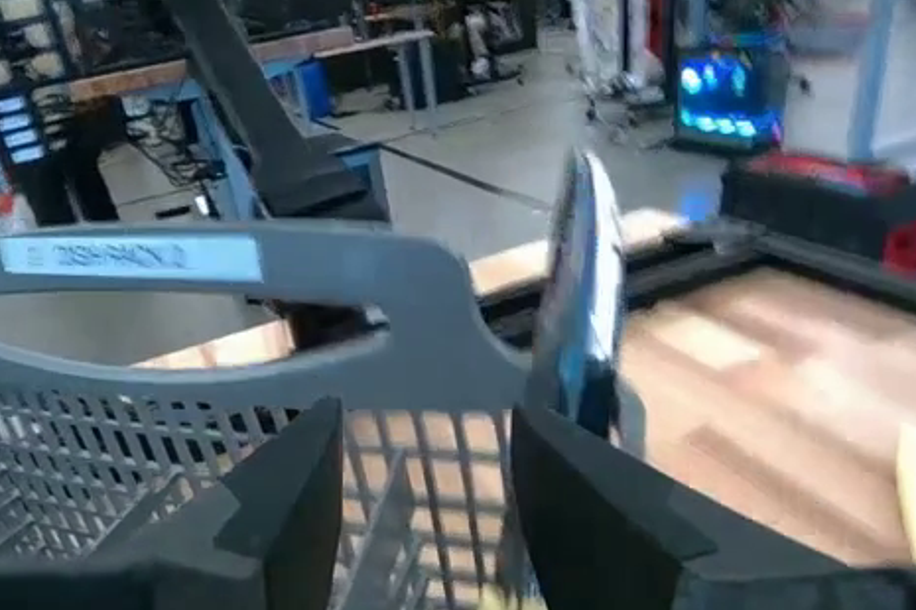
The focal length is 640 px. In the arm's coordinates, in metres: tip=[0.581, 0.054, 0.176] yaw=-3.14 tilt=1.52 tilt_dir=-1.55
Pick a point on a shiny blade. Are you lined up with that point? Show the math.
Shiny blade: at (584, 292)
Spot straight below the gripper: below the picture
Offset right in the picture ≈ 0.035 m
Offset up in the picture ≈ 0.028 m
Picture right, in the arm's axes = (cos(yaw), sin(yaw)) = (cos(-3.14), sin(-3.14)) = (-1.000, -0.002)
Picture up, in the arm's axes = (-sin(yaw), cos(yaw)) = (0.002, -1.000)
Move = offset right * picture right + offset up * picture up = 0.035 * (-1.000, -0.002) + 0.028 * (0.002, -1.000) = (-0.035, -0.028) m
Goal = tip + move = (0.581, 0.054) + (-0.035, -0.028) = (0.546, 0.026) m
Length of the move = sqrt((-0.035)^2 + (-0.028)^2) = 0.045 m
Lined up (within 0.02 m)? 0.045 >= 0.02, so no
